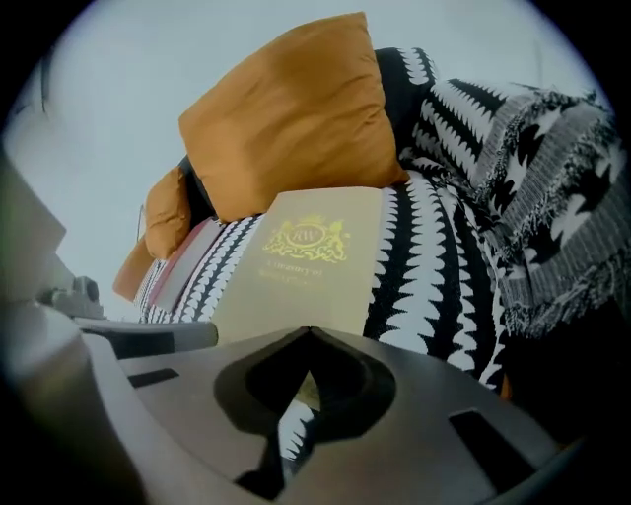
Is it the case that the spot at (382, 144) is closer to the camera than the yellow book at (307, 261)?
no
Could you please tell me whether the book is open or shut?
The book is shut.
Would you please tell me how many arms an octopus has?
An octopus has eight arms.
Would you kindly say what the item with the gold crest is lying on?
It is lying on a black and white patterned fabric cover.
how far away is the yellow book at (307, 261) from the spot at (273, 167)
20.8 cm
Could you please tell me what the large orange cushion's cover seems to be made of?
Smooth woven fabric
